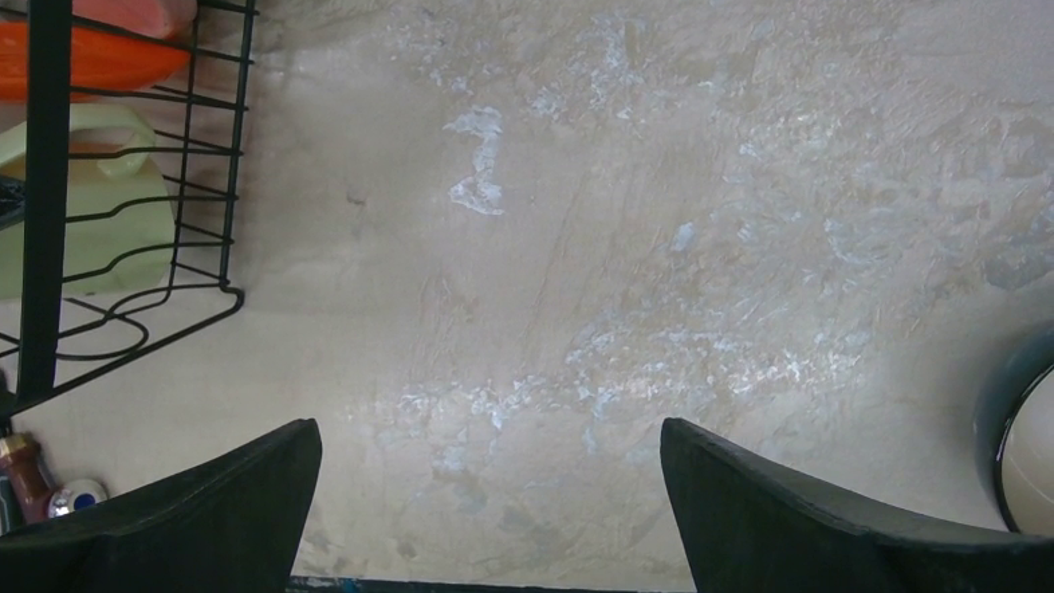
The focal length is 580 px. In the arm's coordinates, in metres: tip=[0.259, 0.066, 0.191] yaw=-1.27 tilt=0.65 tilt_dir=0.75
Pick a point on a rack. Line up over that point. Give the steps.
Rack: pixel (44, 336)
Where the gripper would land: (593, 298)
Offset right in the picture ≈ -0.202 m
Offset up in the picture ≈ 0.002 m
Picture right, in the arm's axes = (cos(yaw), sin(yaw)) = (cos(-1.27), sin(-1.27)) = (0.296, -0.955)
Picture up, in the arm's axes = (-sin(yaw), cos(yaw)) = (0.955, 0.296)
Move = offset right · picture right + offset up · picture up = -0.202 · (0.296, -0.955) + 0.002 · (0.955, 0.296) = (-0.058, 0.194) m
New position = tip + move = (0.259, 0.066) + (-0.058, 0.194) = (0.201, 0.260) m
Length of the move = √((-0.058)² + 0.194²) = 0.202 m
Lined up before moving (within 0.02 m)? 0.202 ≥ 0.02, so no
